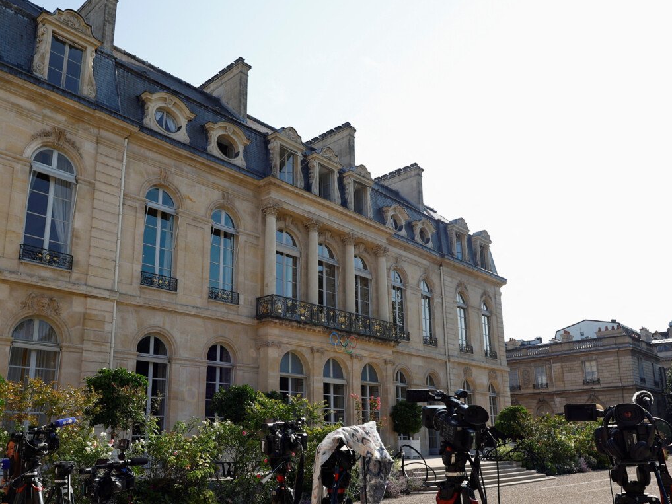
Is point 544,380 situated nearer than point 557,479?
No

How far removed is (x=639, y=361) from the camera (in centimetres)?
4515

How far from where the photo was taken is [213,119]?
18256 millimetres

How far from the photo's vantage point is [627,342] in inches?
1742

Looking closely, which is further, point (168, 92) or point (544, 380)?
point (544, 380)

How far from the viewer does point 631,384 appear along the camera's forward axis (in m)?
42.9

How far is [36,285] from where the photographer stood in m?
12.5

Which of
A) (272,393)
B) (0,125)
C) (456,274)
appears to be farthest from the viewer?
(456,274)

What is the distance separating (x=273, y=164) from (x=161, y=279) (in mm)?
6273

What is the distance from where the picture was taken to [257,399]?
13.9 m

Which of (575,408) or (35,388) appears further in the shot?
(35,388)

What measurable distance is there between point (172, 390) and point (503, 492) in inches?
361

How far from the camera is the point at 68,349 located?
12675 millimetres

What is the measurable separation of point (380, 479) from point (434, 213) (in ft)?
90.2

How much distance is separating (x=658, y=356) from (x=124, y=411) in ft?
169

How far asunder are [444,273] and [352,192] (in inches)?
270

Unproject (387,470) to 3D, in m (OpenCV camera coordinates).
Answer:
(0.28, 1.18, 2.90)

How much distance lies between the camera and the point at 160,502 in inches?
365

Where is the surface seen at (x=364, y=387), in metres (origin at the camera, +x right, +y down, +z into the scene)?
(1.08, 5.18, 20.76)

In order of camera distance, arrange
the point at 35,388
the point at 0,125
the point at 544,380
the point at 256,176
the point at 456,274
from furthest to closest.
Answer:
the point at 544,380
the point at 456,274
the point at 256,176
the point at 0,125
the point at 35,388

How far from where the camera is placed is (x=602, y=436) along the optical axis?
2.41 m

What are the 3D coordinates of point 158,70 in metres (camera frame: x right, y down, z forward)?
(-5.95, -5.99, 19.20)

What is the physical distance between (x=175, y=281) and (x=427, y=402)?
1387cm
